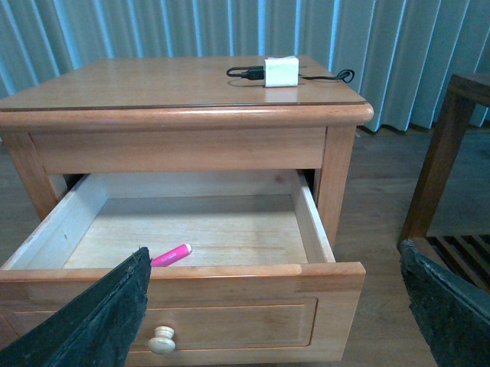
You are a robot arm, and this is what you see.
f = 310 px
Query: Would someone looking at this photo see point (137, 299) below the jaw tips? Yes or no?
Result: Yes.
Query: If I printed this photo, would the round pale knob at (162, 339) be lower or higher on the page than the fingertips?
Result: Lower.
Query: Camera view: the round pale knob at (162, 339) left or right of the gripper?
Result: Left.
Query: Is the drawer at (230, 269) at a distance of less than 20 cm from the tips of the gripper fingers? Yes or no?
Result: Yes.
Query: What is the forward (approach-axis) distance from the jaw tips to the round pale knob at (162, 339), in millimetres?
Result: 89 mm.
